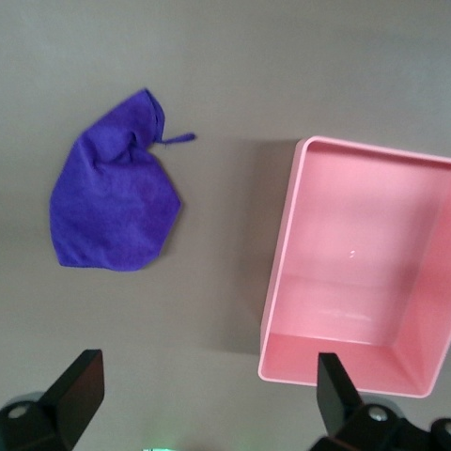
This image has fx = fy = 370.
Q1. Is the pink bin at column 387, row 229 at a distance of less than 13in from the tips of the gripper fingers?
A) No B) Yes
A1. A

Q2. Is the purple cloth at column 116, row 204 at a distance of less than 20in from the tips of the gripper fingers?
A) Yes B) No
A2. A

